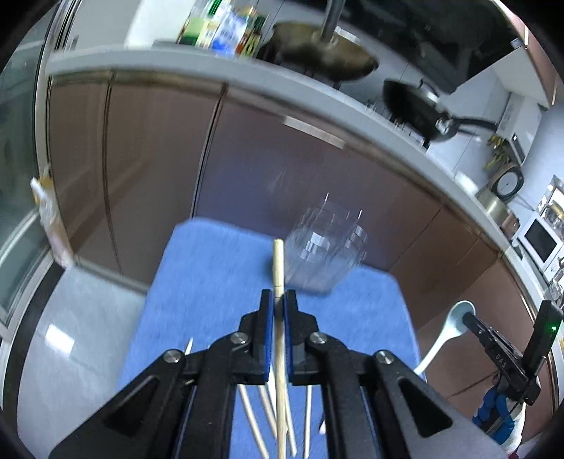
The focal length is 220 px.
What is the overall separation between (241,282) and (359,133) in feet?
1.140

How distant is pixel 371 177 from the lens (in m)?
0.403

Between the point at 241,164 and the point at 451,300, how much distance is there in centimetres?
107.3

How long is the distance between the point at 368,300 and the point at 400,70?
0.954 m

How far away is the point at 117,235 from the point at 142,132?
33.7cm

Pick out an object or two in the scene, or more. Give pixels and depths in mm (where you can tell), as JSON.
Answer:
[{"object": "clear plastic holder", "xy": [324, 254]}, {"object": "pale tiled floor", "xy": [70, 335]}, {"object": "blue towel", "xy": [211, 275], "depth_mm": 371}, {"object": "pale wooden chopstick", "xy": [278, 261], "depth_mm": 129}]

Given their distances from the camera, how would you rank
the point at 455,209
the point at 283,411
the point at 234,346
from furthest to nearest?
the point at 455,209
the point at 283,411
the point at 234,346

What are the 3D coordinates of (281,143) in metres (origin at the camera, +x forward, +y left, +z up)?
(0.365, -0.004, 0.170)

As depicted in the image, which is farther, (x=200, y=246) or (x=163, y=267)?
(x=200, y=246)

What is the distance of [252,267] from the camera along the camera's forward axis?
42.2 cm

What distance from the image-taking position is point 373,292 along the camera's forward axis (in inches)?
19.67

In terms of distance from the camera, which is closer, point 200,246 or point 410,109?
point 200,246

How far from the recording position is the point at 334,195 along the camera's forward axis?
1.430ft

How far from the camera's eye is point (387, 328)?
1.396 feet

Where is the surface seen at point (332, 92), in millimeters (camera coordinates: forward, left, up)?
(293, -89, 240)

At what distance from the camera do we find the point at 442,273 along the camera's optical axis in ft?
2.041

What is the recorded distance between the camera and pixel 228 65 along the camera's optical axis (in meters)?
0.261

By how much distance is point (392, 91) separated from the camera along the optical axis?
510 mm
